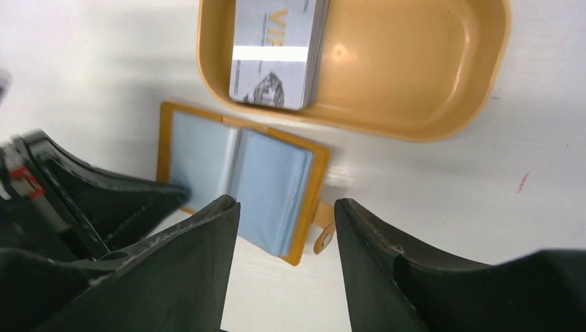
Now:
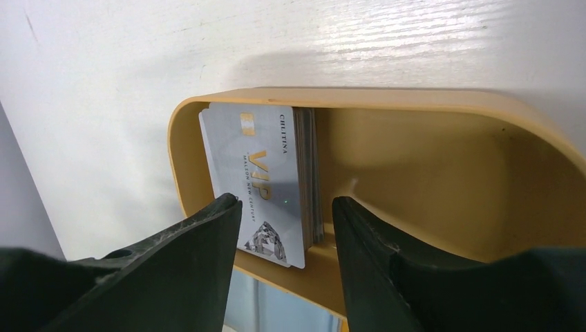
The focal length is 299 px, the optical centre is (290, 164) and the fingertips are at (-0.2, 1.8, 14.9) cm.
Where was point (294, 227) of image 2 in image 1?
[298, 72]
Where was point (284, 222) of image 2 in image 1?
[290, 69]
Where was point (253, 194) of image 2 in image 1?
[265, 48]
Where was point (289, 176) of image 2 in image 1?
[302, 34]
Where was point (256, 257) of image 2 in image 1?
[253, 106]
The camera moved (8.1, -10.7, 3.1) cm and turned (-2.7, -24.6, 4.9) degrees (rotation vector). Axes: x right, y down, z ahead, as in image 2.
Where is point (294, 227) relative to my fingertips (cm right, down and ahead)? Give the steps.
Same point in image 1: (298, 72)
Lens distortion: small
Without the rotation = (298, 72) rotated by (2.7, 24.6, -4.9) degrees = (428, 39)
Shift in y = 39 - 227 = -188 px
Pixels from centre = 39 - 164 = -125 px
Depth = (focal length × move down - pixels from centre × move ahead) / shift = (299 × (-10.7) - (-125) × 3.1) / (-188) = (-3199.3 - (-387.5)) / (-188) = -2811.8 / (-188) = 15.0 cm
Right of the camera = (x - centre x) × depth / focal length = (294 - 290) × 15.0 / 299 = 0.2 cm
Down from the camera = (y - centre y) × depth / focal length = (227 - 164) × 15.0 / 299 = 3.2 cm
From the fingertips = (right, down, depth) - fingertips = (0.2, 3.2, 15.0) - (-0.2, 1.8, 14.9) = (0.4, 1.4, 0.1) cm
Between the fingers? yes
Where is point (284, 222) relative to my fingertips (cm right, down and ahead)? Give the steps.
Same point in image 1: (290, 69)
Lens distortion: small
Without the rotation = (290, 69) rotated by (2.7, 24.6, -4.9) degrees = (418, 38)
Shift in y = 38 - 222 = -184 px
Pixels from centre = 38 - 164 = -126 px
Depth = (focal length × move down - pixels from centre × move ahead) / shift = (299 × (-10.7) - (-126) × 3.1) / (-184) = (-3199.3 - (-390.6)) / (-184) = -2808.7 / (-184) = 15.3 cm
Right of the camera = (x - centre x) × depth / focal length = (284 - 290) × 15.3 / 299 = -0.3 cm
Down from the camera = (y - centre y) × depth / focal length = (222 - 164) × 15.3 / 299 = 3.0 cm
From the fingertips = (right, down, depth) - fingertips = (-0.3, 3.0, 15.3) - (-0.2, 1.8, 14.9) = (-0.1, 1.2, 0.4) cm
Between the fingers? maybe
